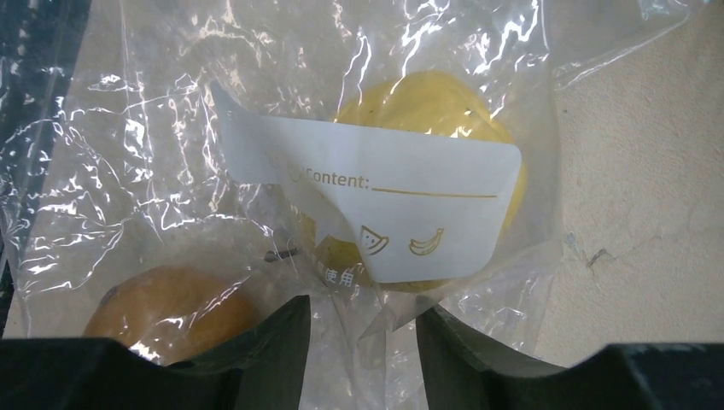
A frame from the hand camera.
1. Would it be wrong to deny that the yellow fruit at [426, 102] is to the left of the brown fruit at [174, 311], from the camera's perspective?
No.
2. If x increases rightward in the image, is the image x of the yellow fruit at [426, 102] minus the image x of the brown fruit at [174, 311] negative or positive?
Positive.
